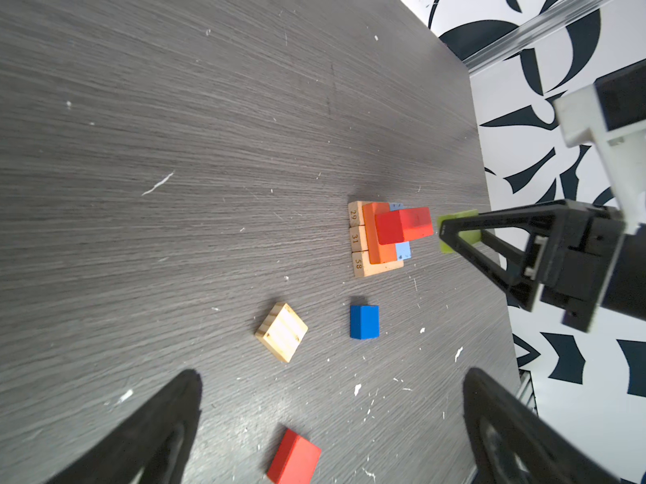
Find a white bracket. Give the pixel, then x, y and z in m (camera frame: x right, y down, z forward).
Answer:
(619, 146), at (0.181, -0.055, 0.159)

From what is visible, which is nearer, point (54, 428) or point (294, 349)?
point (54, 428)

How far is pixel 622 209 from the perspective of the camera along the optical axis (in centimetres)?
16.1

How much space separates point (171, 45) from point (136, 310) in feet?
0.557

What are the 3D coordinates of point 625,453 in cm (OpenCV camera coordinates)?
(60.4, 39.6, 54.4)

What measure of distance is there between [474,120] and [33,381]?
77.4 centimetres

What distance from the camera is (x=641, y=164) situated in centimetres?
15.7

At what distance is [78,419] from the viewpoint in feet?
0.465

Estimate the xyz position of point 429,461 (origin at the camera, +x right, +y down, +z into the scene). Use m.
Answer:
(0.130, 0.249, 0.337)

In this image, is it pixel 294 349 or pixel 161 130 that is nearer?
pixel 161 130

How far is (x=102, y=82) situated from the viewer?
0.528 ft

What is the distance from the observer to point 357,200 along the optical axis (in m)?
0.305

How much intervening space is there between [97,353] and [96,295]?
0.092ft

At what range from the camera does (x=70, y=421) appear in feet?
0.458

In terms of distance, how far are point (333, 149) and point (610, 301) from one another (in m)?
0.244

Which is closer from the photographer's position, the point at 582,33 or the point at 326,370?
the point at 326,370

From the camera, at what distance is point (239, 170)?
214 mm

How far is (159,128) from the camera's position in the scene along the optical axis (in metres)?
0.178
